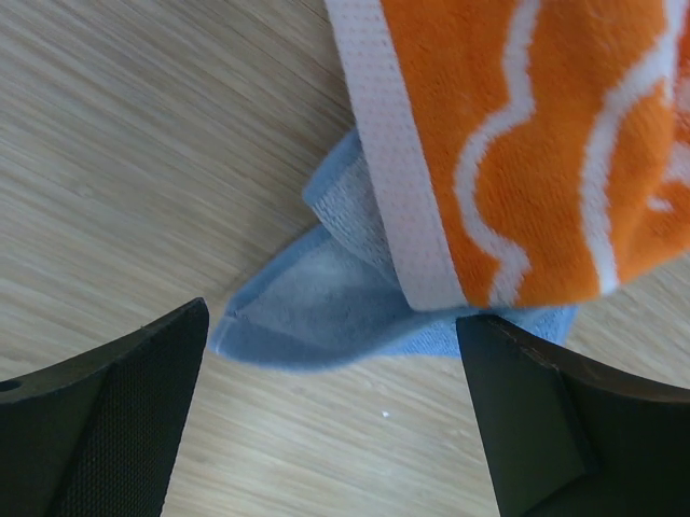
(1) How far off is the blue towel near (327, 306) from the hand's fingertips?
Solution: 11 mm
